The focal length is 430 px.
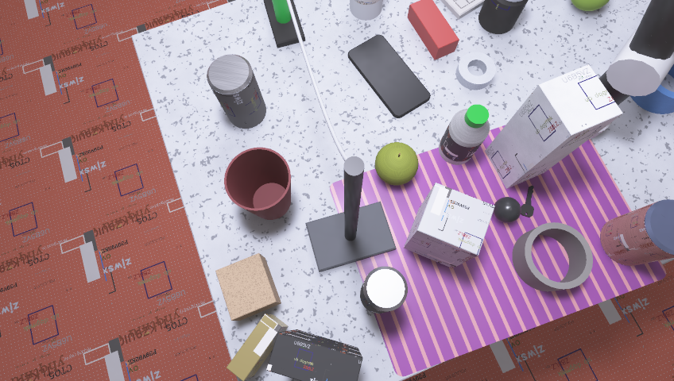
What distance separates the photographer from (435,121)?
71.5cm

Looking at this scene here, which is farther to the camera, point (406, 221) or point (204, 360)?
point (204, 360)

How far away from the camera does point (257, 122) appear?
706mm

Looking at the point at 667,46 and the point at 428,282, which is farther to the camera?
the point at 428,282

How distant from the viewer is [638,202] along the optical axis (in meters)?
0.667

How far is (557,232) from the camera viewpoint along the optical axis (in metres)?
0.624

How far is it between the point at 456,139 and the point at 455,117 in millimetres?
32

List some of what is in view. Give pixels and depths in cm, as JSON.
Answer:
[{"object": "box", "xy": [248, 287], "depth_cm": 59.0}, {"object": "block", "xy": [432, 28], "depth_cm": 72.8}, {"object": "can", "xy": [383, 290], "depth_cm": 50.5}]

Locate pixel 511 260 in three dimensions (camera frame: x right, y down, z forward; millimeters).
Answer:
(264, 106, 644)

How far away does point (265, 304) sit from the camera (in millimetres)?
583

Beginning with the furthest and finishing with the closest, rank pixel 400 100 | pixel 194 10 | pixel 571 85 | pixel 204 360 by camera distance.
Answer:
pixel 194 10
pixel 204 360
pixel 400 100
pixel 571 85

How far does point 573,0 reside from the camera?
75.4 cm

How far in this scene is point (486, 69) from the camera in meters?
0.721

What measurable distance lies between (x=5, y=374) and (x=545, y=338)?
1732mm

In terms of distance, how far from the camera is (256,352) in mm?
549

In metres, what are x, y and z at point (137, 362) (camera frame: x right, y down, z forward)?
(-0.638, 0.551, 1.365)

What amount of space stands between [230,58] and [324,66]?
19.0 centimetres

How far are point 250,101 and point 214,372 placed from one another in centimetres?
103.6
